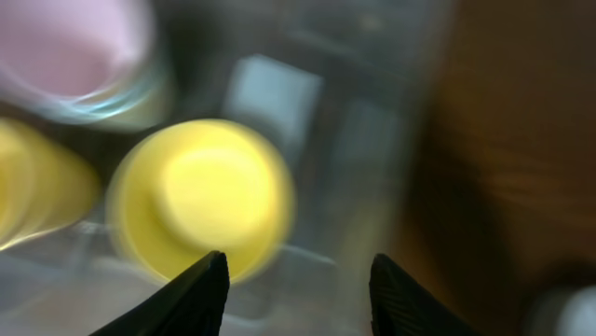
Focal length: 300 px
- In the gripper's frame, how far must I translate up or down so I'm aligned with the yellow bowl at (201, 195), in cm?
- 6.0 cm down.
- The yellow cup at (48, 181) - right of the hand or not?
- No.
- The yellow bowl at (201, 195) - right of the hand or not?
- No.
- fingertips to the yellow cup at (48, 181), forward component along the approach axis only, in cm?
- 7.3 cm.
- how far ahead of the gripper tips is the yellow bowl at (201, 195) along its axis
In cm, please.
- 15.5 cm.
